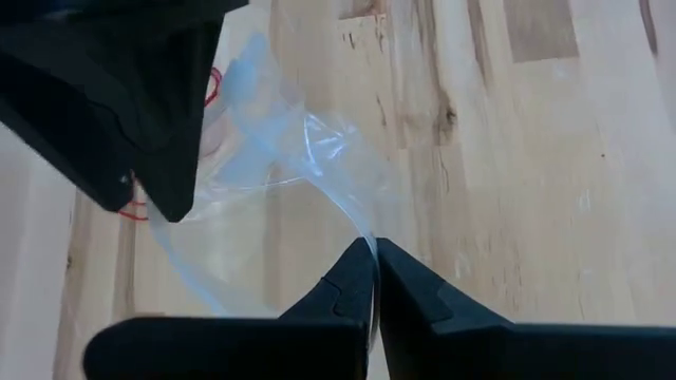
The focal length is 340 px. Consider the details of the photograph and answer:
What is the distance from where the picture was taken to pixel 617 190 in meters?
0.217

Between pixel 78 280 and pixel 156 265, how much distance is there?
0.219ft

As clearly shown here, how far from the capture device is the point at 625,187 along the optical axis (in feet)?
0.711

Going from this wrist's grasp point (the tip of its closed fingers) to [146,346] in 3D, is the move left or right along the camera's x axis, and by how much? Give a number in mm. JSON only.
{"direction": "left", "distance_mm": 30}

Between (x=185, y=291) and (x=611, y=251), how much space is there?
286mm

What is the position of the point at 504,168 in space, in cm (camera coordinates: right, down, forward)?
(11.1, -1.7, 23.1)

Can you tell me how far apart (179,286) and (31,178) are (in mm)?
170

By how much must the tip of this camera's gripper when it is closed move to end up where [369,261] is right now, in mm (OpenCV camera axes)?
(-3, -2, -26)

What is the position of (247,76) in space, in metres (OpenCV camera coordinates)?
(-0.076, -0.094, 0.276)

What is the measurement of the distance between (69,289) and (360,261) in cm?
28.5

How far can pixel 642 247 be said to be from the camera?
208 millimetres

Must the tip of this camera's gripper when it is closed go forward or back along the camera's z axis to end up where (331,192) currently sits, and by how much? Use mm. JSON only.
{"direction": "forward", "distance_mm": 136}

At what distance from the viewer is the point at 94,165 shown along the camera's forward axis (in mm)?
117

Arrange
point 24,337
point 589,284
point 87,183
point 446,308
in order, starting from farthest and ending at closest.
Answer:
point 24,337 → point 589,284 → point 87,183 → point 446,308

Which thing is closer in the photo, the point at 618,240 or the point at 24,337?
the point at 618,240

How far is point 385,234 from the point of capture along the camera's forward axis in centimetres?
23.4

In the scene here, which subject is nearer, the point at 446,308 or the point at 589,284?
the point at 446,308

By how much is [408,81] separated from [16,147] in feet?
1.115

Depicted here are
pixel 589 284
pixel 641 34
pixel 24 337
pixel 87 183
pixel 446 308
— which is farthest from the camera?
pixel 24 337

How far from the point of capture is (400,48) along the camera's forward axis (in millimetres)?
261

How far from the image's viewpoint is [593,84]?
0.764 ft

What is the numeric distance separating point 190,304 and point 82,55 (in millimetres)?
210

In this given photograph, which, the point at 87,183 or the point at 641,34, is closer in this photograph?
the point at 87,183

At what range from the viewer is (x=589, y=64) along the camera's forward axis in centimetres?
23.6

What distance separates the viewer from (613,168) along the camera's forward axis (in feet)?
0.722

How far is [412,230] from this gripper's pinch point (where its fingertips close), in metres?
0.128

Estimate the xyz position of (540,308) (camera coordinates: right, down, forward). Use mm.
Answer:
(123, 72, 210)
